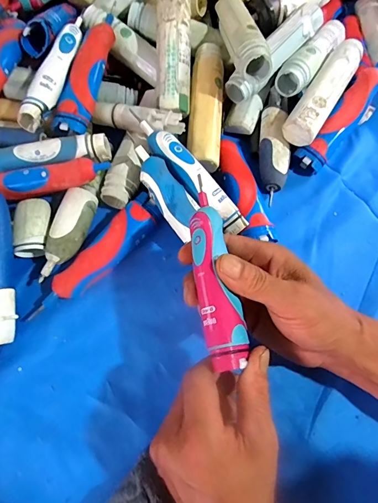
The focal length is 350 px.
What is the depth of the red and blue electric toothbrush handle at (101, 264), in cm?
34.0
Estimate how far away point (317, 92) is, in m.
0.37
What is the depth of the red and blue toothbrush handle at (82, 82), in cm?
36.4
